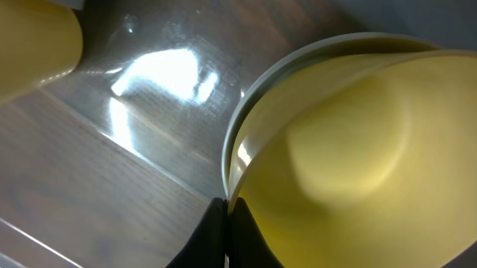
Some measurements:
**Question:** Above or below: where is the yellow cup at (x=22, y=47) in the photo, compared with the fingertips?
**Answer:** Above.

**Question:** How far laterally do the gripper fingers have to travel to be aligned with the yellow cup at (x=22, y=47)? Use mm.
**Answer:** 92 millimetres to the left.

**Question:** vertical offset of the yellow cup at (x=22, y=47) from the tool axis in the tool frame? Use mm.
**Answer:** 55 millimetres up.

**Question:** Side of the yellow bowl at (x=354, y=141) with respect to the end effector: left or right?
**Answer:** Right.

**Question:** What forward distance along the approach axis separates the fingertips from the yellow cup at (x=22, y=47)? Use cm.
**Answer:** Around 4.7 centimetres.

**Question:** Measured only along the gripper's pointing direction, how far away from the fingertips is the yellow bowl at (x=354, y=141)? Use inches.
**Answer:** Around 2.6 inches.

